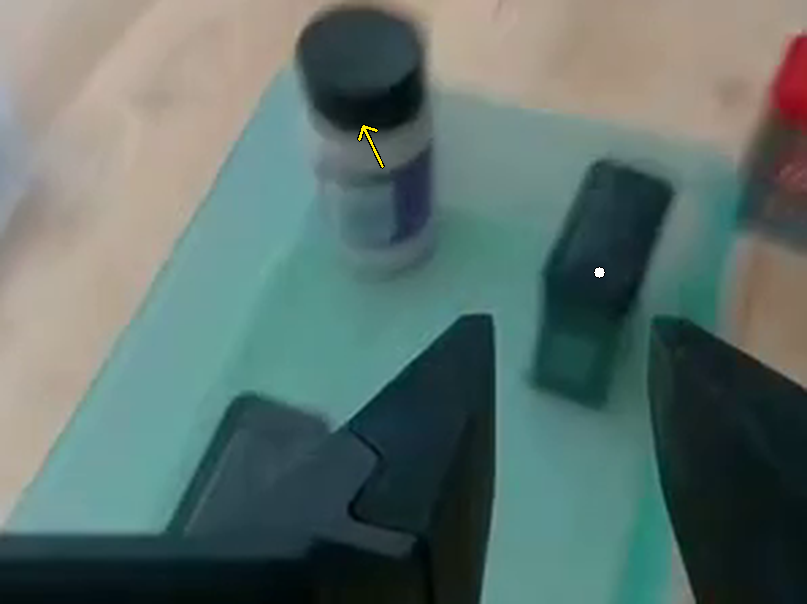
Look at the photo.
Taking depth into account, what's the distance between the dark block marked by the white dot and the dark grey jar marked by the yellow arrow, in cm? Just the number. 9.2
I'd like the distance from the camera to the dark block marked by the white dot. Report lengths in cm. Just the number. 28.2
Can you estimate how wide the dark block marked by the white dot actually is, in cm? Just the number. 3.1
